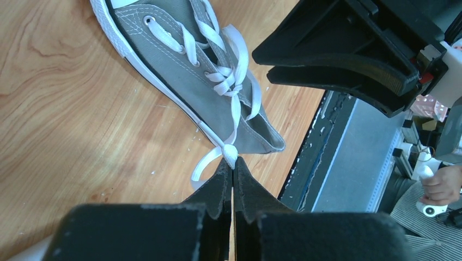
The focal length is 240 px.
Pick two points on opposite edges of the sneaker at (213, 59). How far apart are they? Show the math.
Real size ≈ 9.2 cm
Opposite edges: (159, 90), (244, 42)
Apparent size = √((244 − 159)² + (90 − 42)²) = 98 px
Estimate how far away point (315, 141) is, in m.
0.460
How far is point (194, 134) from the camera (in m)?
0.279
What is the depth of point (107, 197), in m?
0.230
